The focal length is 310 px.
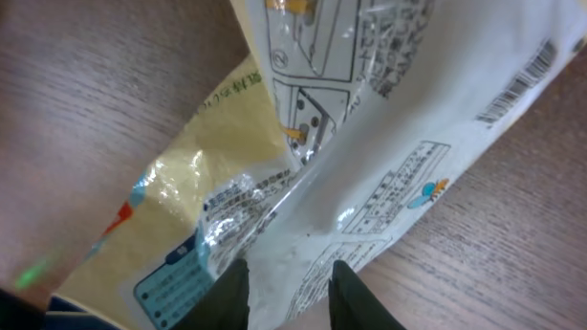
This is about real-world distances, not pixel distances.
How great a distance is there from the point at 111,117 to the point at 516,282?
24.8cm

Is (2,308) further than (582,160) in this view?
Yes

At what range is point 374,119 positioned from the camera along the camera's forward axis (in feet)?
0.248

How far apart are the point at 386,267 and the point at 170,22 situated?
0.581 feet

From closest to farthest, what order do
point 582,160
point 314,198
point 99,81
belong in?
point 314,198 → point 582,160 → point 99,81

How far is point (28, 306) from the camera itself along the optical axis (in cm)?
37.1

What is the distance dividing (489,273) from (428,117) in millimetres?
136

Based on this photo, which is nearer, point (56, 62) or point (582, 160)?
point (582, 160)

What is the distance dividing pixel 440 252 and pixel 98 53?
0.217 meters

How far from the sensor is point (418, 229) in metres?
0.166

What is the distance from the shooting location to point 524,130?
129 millimetres

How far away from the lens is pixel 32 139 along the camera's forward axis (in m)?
0.219

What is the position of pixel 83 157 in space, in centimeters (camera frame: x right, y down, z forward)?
(-14.7, -0.5, 21.3)

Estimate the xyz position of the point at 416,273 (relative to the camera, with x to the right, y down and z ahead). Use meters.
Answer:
(0.071, 0.062, 0.180)

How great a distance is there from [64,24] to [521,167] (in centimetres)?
24.1

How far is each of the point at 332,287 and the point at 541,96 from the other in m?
0.111

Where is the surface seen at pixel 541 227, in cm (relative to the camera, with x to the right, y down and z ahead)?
(11.6, 2.9, 14.6)

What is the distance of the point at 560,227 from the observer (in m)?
0.144

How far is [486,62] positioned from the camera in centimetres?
6.7

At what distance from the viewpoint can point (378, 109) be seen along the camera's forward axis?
0.244ft

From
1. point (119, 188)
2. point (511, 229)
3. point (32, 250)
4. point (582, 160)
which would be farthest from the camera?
point (32, 250)

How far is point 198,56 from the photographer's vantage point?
6.05 inches

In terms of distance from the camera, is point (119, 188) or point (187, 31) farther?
point (119, 188)
